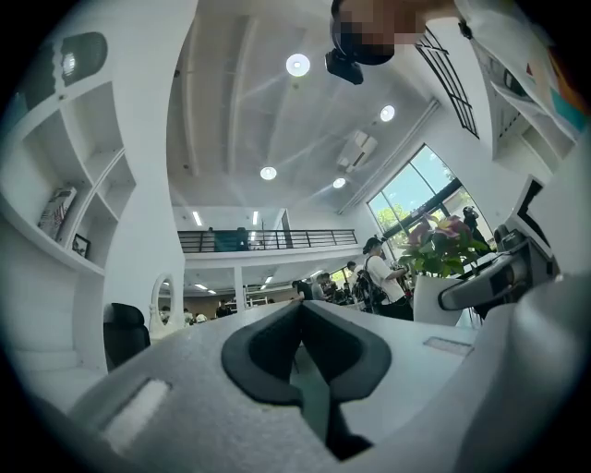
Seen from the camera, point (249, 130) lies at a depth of 347.9 centimetres.
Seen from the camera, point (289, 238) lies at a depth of 480.3 centimetres.
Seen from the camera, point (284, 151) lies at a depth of 405.9 centimetres.
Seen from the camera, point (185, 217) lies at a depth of 443.4 centimetres.
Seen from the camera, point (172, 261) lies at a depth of 155.2 centimetres.
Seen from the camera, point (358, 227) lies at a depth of 535.0 centimetres.
